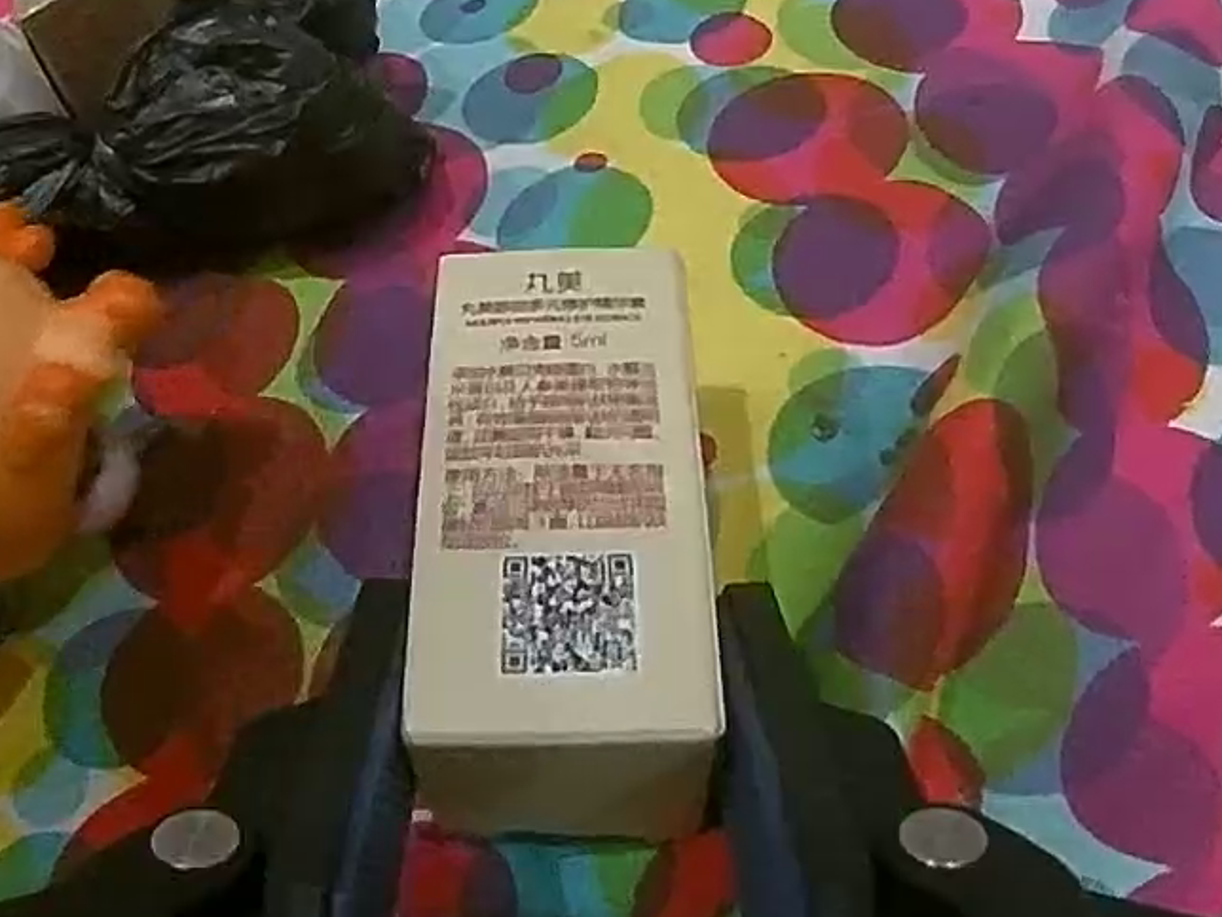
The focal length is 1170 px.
I'd like to know the width of the small beige box seen at (x=560, y=602).
Width-wise, the small beige box seen at (x=560, y=602) comes in at 3 centimeters.
Figure out the length of the small beige box seen at (x=560, y=602).
Physically, the small beige box seen at (x=560, y=602) is about 6 centimeters in length.
How far off is the small beige box seen at (x=560, y=602) from whoever took this picture?
Looking through the camera, the small beige box seen at (x=560, y=602) is about 10 centimeters away.
